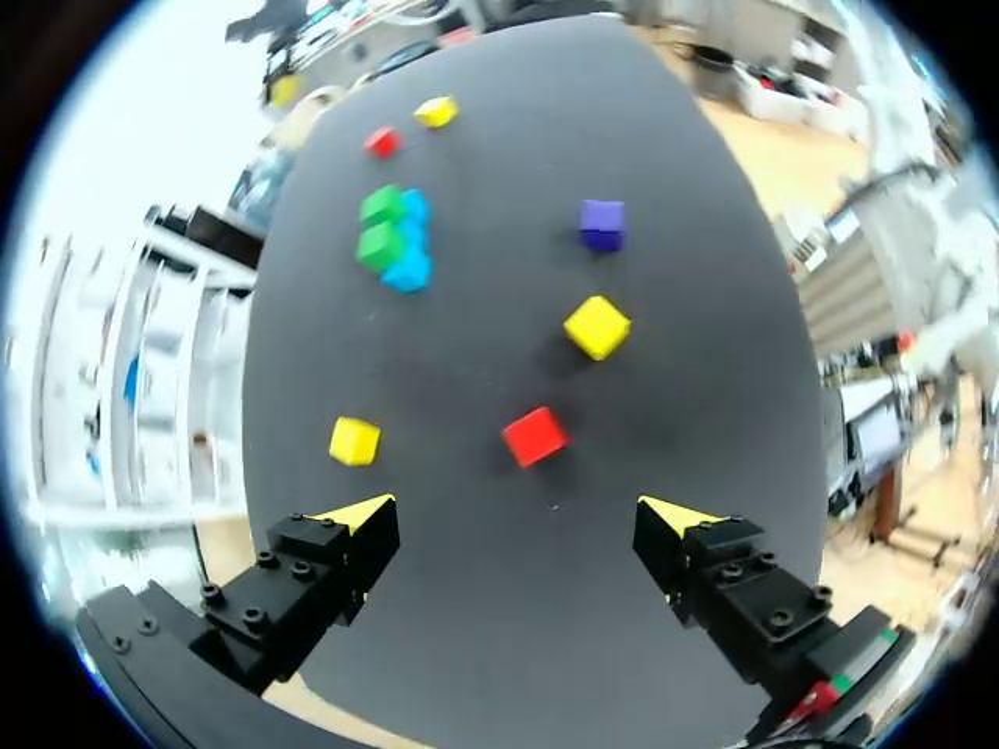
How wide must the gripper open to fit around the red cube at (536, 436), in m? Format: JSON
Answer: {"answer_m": 0.035}
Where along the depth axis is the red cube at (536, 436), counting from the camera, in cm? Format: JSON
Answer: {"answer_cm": 21.4}
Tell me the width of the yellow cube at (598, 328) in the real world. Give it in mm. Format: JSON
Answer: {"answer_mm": 37}
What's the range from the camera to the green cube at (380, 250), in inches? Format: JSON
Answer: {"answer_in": 9.5}
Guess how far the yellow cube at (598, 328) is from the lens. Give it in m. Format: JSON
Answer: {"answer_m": 0.212}
